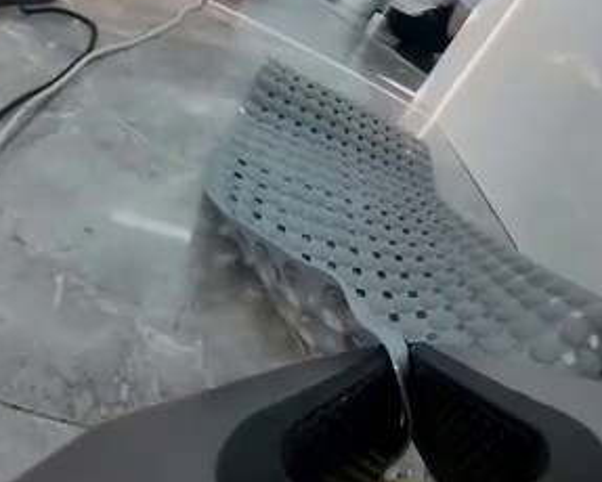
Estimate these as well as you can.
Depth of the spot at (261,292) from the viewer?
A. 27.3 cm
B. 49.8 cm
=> A
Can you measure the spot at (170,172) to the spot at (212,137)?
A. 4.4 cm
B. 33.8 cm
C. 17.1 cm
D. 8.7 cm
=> D
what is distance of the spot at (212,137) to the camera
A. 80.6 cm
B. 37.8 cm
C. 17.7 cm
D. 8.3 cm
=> B
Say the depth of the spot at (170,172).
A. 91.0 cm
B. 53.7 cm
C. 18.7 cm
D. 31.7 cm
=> D
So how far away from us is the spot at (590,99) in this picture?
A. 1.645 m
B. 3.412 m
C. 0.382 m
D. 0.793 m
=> C
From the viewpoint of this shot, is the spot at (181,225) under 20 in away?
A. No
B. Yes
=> B
